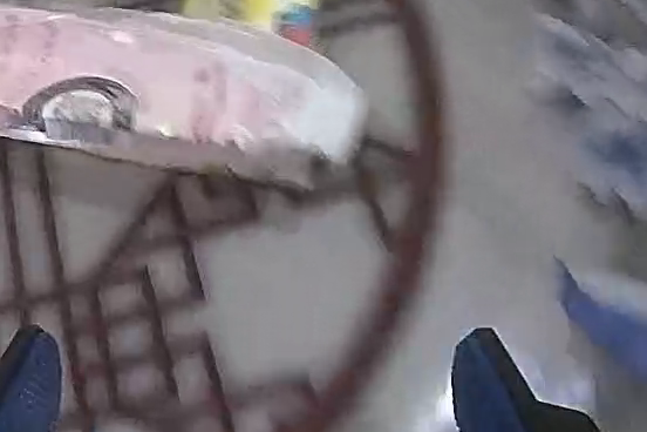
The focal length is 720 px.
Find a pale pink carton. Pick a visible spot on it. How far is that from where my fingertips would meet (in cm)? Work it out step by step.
Where the fingertips would meet: pixel (261, 361), depth ~ 12.9 cm
Pale pink carton: pixel (135, 99), depth ~ 23.5 cm
Ahead = object depth - fingertip depth = 23.5 - 12.9 = 10.6 cm
Right of the fingertips ~ -4.1 cm
Down from the fingertips ~ -5.7 cm
Straight-line distance = sqrt(ahead**2 + right**2 + down**2) = sqrt(10.6**2 + (-4.1)**2 + (-5.7)**2) = 12.7 cm
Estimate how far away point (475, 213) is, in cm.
26.4
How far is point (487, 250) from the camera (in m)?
0.26
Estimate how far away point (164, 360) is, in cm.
24.3
